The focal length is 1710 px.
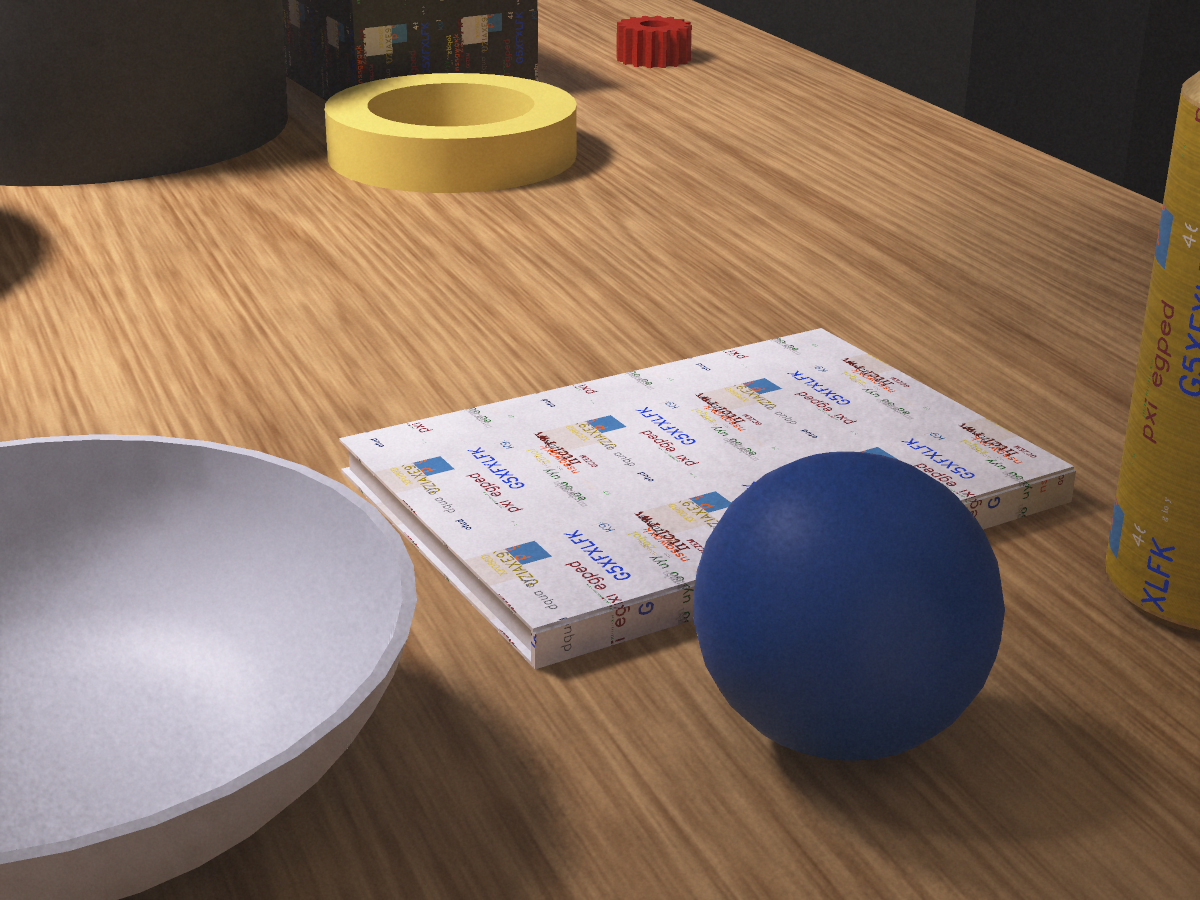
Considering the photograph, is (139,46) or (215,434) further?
(139,46)

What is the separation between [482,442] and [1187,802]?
0.219m

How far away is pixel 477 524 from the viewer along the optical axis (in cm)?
44.9

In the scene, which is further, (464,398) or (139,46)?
(139,46)

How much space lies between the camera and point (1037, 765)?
37.6cm

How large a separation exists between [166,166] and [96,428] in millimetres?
263

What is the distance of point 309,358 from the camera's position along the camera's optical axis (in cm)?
57.5

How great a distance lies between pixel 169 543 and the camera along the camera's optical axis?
1.367 ft

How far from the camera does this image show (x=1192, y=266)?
0.390 m

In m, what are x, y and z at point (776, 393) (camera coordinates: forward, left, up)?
(0.526, -0.054, 0.017)

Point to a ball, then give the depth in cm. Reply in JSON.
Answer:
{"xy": [848, 606], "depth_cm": 33.9}

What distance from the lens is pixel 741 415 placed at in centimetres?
51.2

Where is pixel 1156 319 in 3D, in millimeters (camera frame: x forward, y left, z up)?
(405, -132, 31)

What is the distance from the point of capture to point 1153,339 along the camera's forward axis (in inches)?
16.04

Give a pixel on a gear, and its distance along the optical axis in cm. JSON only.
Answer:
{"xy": [654, 41], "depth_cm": 93.8}

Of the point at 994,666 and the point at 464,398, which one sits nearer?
the point at 994,666

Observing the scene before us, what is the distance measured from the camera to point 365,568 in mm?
383

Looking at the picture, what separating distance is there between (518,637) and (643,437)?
0.099 m

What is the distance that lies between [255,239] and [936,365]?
0.278m
